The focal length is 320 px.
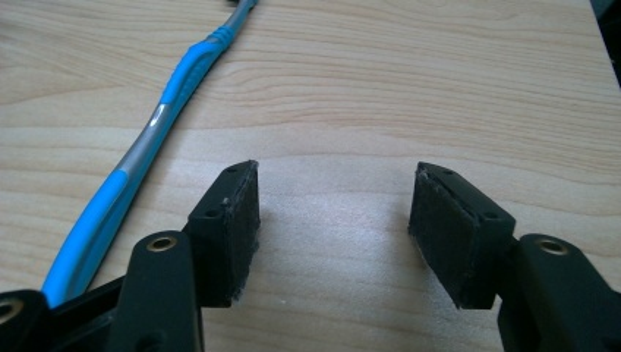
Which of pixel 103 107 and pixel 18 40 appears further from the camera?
pixel 18 40

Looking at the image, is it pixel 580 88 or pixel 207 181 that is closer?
pixel 207 181

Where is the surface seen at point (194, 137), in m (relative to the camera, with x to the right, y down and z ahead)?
(-0.045, -0.016, 0.126)

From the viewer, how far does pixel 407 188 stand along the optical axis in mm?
116

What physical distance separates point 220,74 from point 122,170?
0.204 feet

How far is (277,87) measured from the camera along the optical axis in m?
0.139

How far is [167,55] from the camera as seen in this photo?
149 millimetres

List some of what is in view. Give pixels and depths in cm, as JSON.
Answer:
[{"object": "toothbrush", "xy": [139, 154], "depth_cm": 11.1}]

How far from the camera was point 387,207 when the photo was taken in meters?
0.112

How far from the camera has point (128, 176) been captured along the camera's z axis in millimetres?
106

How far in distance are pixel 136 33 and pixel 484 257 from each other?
0.176 meters

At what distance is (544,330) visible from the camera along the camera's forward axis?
1.96 inches

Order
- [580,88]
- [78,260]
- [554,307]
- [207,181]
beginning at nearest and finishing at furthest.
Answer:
[554,307], [78,260], [207,181], [580,88]

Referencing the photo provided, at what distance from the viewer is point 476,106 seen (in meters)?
0.135

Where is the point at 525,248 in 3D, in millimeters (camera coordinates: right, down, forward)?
(42, 14, 62)

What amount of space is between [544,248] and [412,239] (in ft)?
0.151

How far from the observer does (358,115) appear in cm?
13.2

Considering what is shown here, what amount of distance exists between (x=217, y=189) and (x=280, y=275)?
1.49 inches
